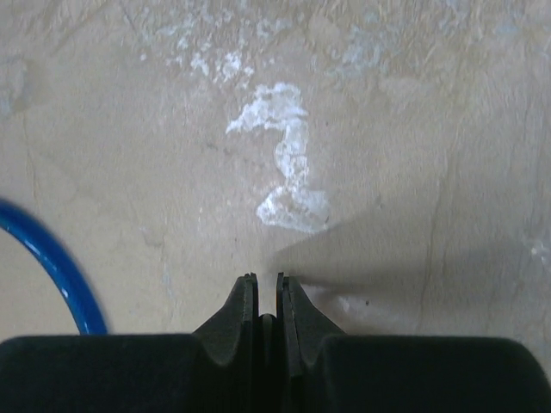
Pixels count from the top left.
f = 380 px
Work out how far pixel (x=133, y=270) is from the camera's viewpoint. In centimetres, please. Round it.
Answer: Approximately 19cm.
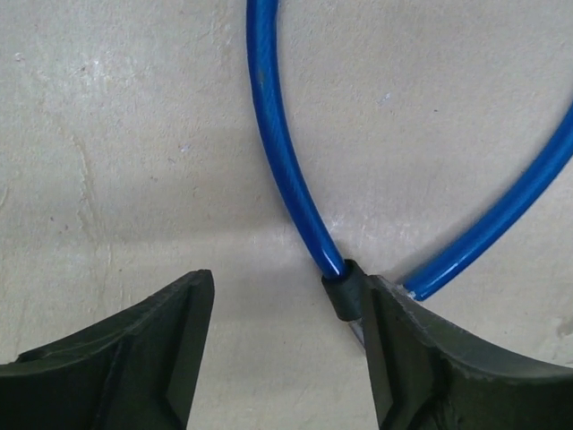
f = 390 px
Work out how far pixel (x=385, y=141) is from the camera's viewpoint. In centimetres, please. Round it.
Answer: Approximately 18cm.
